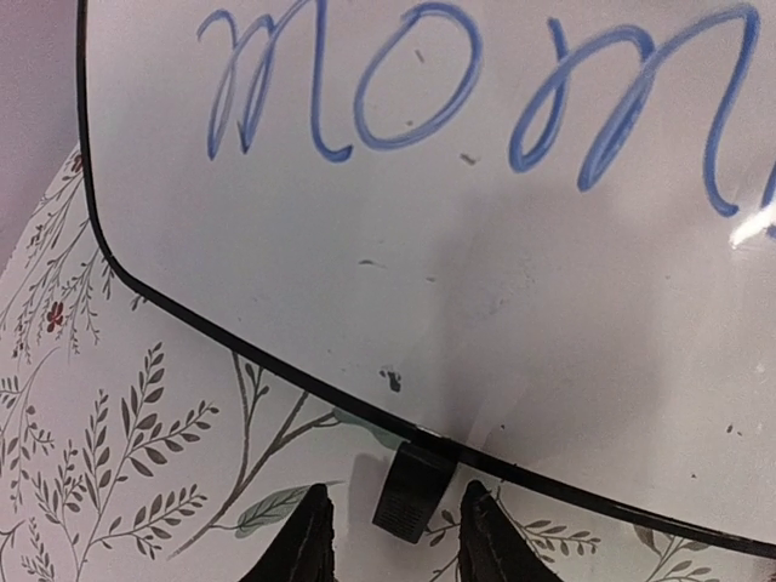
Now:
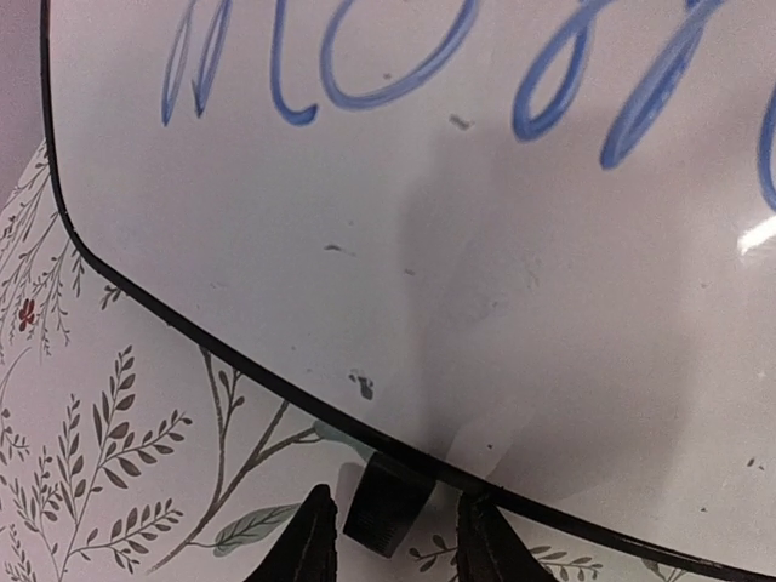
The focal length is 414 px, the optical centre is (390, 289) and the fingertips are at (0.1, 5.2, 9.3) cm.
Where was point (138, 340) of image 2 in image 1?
[169, 337]
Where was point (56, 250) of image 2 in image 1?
[85, 256]
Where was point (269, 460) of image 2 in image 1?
[291, 443]
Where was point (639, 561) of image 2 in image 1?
[635, 532]
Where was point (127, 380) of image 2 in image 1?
[157, 374]
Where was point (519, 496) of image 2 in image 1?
[529, 472]
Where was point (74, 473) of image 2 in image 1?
[100, 464]
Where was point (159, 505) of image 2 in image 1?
[184, 490]
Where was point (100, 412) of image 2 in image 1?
[128, 406]
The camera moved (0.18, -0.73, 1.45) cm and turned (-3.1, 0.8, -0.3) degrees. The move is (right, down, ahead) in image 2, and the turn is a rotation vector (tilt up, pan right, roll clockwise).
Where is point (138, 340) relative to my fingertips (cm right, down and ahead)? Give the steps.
In image 1: (169, 337)
Lens distortion: large, but it mostly cancels out here
Without the rotation = (169, 337) rotated by (3.1, -0.8, 0.3) degrees = (162, 314)
Shift in y = 314 - 340 = -26 px
Pixels from centre = 314 - 289 = 25 px
Depth = (focal length * move down - pixels from centre * move ahead) / shift = (414 * (-0.73) - 25 * 1.45) / (-26) = (-302.22 - 36.25) / (-26) = -338.47 / (-26) = 13.0 cm
Right of the camera ~ -9.1 cm
Down from the camera ~ 1.8 cm
Offset = (right, down, depth) - fingertips = (-9.1, 1.8, 13.0) - (0.1, 5.2, 9.3) = (-9.2, -3.4, 3.7) cm
Between the fingers? no
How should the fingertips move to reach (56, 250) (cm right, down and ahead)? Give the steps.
In image 1: (85, 256)
Lens distortion: too large to triangulate
Depth ~ 14.2 cm
Right of the camera ~ -14.8 cm
Down from the camera ~ -1.7 cm
Offset = (right, down, depth) - fingertips = (-14.8, -1.7, 14.2) - (0.1, 5.2, 9.3) = (-14.9, -6.9, 4.9) cm
Between the fingers? no
